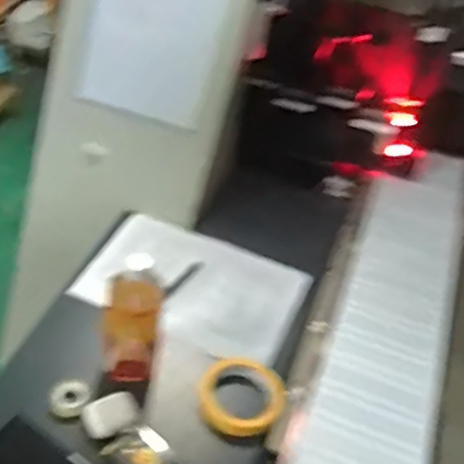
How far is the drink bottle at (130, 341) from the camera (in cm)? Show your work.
Edge pixels: (150, 258), (132, 394)
Physical span ≈ 16.3 cm
Span in the image = √((150 - 132)² + (394 - 258)²) = 137 px
Focal length ≈ 640 px
Distance from the camera = focal length × physical span / span in the image = 640 × 16.3 / 137 = 76.1 cm
